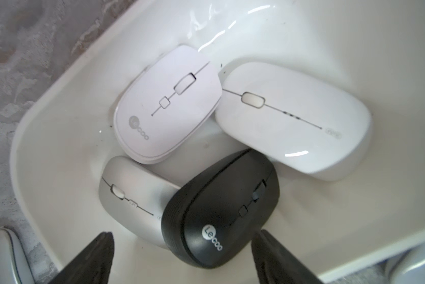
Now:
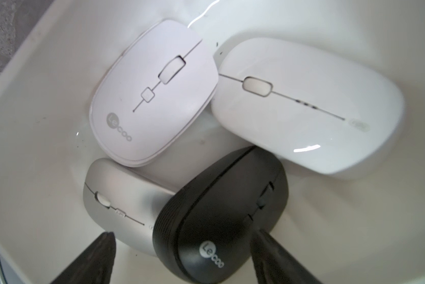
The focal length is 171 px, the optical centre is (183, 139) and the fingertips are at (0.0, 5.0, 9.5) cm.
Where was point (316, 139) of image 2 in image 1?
[300, 144]
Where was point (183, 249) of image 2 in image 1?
[188, 230]
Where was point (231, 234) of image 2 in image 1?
[229, 221]
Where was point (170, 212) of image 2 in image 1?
[177, 201]
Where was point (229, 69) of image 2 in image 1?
[231, 85]
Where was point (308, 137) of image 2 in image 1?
[294, 142]
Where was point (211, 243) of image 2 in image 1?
[212, 227]
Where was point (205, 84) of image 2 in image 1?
[211, 96]
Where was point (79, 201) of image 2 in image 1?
[95, 194]
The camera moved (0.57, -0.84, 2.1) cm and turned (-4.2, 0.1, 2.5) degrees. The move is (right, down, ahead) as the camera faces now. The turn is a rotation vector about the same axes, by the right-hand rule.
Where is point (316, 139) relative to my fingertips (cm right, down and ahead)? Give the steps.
In image 1: (300, 144)
Lens distortion: small
With the camera's turn undone = (300, 144) rotated by (4.2, -0.1, -2.5) degrees = (300, 126)
Parallax in x = 300 - 316 = -16 px
Pixels from centre = 300 - 183 = 117 px
Depth = (focal length * move right - pixels from centre * move ahead) / parallax = (171 * 0.57 - 117 * 2.1) / (-16) = (97.47 - 245.7) / (-16) = -148.23 / (-16) = 9.3 cm
Right of the camera = (x - centre x) * depth / focal length = (316 - 183) * 9.3 / 171 = 7.2 cm
Down from the camera = (y - centre y) * depth / focal length = (139 - 139) * 9.3 / 171 = 0.0 cm
From the fingertips = (right, down, depth) - fingertips = (7.2, 0.0, 9.3) - (0.0, 5.0, 9.5) = (7.2, -5.0, -0.2) cm
Would the fingertips close on that exact spot? no
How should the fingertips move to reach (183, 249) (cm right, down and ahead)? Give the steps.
In image 1: (188, 230)
Lens distortion: small
With the camera's turn undone = (188, 230) rotated by (4.2, -0.1, -2.5) degrees = (191, 214)
Parallax in y = 214 - 249 = -35 px
Pixels from centre = 214 - 139 = 75 px
Depth = (focal length * move down - pixels from centre * move ahead) / parallax = (171 * (-0.84) - 75 * 2.1) / (-35) = (-143.64 - 157.5) / (-35) = -301.14 / (-35) = 8.6 cm
Right of the camera: about 0.0 cm
Down from the camera: about 5.2 cm
From the fingertips = (right, down, depth) - fingertips = (0.0, 5.2, 8.6) - (0.0, 5.0, 9.5) = (0.0, 0.2, -0.9) cm
Would the fingertips close on that exact spot? yes
